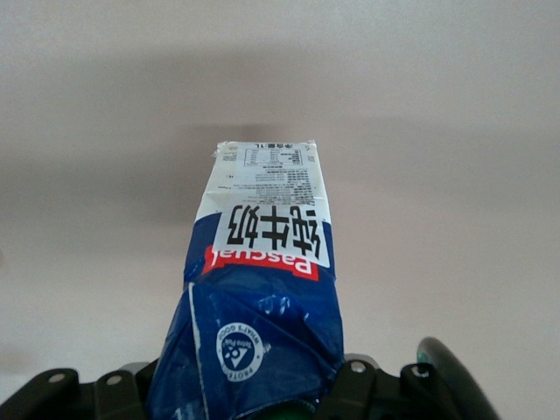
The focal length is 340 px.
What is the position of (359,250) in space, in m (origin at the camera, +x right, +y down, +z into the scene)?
(0.104, 0.053, 0.457)

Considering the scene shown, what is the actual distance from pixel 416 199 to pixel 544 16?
21.4cm

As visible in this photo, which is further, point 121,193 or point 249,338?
point 121,193

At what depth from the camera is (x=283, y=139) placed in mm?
387

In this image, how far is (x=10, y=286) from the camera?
0.507m

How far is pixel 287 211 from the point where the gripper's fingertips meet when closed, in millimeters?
61

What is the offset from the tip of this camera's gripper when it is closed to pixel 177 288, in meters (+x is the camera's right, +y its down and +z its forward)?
(-0.144, 0.054, 0.335)

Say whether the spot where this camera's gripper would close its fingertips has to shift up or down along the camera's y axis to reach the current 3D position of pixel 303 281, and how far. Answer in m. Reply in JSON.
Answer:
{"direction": "up", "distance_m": 0.034}

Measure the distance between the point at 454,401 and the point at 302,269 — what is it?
6.2 centimetres

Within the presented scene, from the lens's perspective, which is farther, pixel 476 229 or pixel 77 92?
pixel 476 229

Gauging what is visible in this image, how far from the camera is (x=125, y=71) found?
357 millimetres

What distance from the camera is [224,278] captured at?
0.392 feet

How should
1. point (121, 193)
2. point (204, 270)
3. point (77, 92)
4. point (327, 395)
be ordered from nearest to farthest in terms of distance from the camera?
point (327, 395)
point (204, 270)
point (77, 92)
point (121, 193)

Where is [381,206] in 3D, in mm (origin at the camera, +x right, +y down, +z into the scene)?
(125, -6, 424)

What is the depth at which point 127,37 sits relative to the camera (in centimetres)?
34.1

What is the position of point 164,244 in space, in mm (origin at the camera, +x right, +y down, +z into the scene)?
(-160, 45, 462)

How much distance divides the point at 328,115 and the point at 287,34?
0.303ft

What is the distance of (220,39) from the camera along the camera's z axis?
0.340m

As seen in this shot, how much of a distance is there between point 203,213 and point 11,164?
39.1cm

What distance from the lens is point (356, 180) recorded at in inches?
16.08

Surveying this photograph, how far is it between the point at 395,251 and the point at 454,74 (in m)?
0.225

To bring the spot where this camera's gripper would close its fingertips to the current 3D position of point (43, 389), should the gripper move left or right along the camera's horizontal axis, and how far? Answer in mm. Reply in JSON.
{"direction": "left", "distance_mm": 58}

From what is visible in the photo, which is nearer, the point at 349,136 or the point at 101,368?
the point at 349,136

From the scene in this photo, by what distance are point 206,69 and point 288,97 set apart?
91 mm

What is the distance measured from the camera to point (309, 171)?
20.8 cm

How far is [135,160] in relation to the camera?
1.329ft

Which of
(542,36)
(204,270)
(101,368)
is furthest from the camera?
(101,368)
